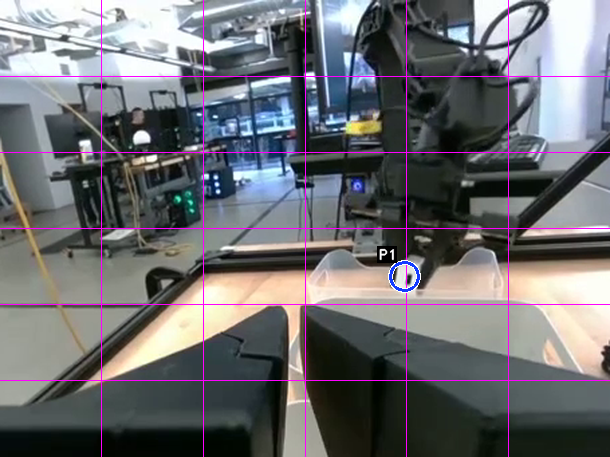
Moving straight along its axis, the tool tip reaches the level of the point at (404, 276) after 0.342m.
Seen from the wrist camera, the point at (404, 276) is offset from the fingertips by 0.161m right.
